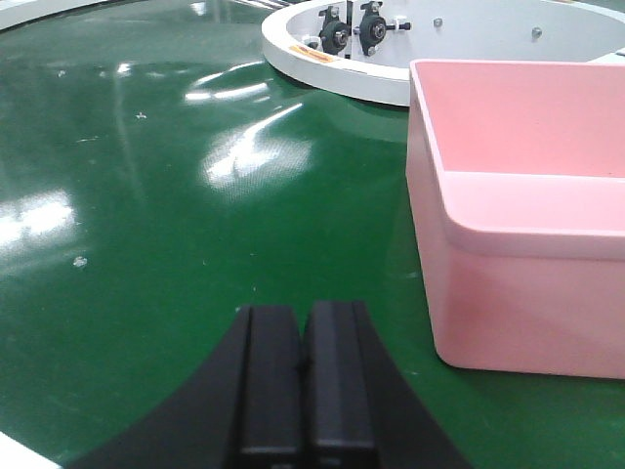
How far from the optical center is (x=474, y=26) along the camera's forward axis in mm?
1046

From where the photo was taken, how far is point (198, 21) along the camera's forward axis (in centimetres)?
97.8

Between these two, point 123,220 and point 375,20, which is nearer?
point 123,220

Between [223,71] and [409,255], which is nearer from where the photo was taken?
[409,255]

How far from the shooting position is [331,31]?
0.94 m

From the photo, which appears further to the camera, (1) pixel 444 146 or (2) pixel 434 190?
(1) pixel 444 146

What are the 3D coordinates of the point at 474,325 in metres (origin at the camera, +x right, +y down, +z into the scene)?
(0.088, 0.057, 0.246)

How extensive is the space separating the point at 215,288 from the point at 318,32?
2.441ft

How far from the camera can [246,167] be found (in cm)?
46.3

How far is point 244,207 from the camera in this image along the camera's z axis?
405 mm

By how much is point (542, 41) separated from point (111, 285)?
38.28 inches

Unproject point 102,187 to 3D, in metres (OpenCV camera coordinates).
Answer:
(-0.178, -0.024, 0.433)

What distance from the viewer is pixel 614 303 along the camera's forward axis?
0.730 feet

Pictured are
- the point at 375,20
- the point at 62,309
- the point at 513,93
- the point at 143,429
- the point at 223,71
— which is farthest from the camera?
the point at 375,20

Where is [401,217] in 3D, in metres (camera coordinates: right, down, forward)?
(0.082, 0.003, 0.391)

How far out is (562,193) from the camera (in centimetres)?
40.7

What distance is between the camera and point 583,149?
41.7 centimetres

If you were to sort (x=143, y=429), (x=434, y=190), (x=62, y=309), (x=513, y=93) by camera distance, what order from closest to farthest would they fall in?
(x=143, y=429), (x=434, y=190), (x=62, y=309), (x=513, y=93)

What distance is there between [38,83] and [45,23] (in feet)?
1.25

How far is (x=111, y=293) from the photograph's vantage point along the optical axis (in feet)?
1.05

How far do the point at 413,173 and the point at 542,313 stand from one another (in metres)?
0.17

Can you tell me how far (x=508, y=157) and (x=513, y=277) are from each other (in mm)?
236

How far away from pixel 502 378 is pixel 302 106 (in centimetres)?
40.7
